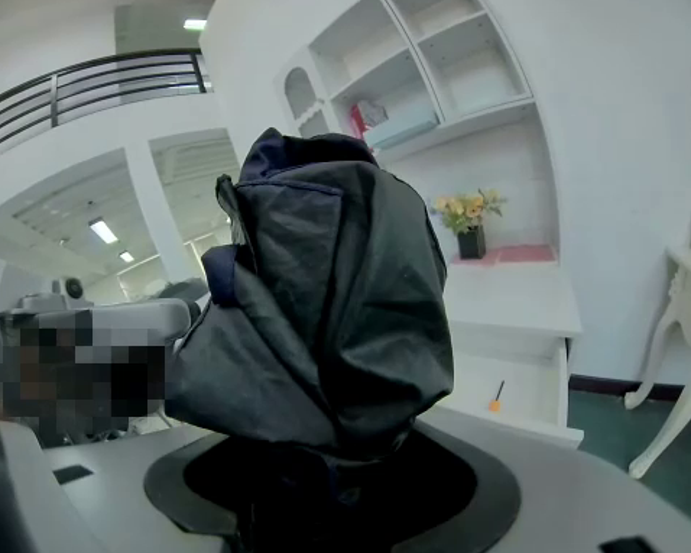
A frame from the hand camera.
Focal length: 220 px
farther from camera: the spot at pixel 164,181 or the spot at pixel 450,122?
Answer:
The spot at pixel 164,181, I'd say.
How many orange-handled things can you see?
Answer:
There is one orange-handled thing in view.
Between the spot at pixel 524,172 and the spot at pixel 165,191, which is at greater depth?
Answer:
The spot at pixel 165,191 is further away.
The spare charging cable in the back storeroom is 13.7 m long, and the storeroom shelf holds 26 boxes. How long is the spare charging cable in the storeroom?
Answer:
The spare charging cable is 13.7 m long.
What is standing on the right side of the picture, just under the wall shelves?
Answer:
A dark vase of yellow-orange flowers
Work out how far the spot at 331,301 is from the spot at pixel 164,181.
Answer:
Looks like 130.8 inches.
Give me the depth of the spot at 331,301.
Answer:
Around 2.6 inches.
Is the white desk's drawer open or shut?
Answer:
The drawer is open.
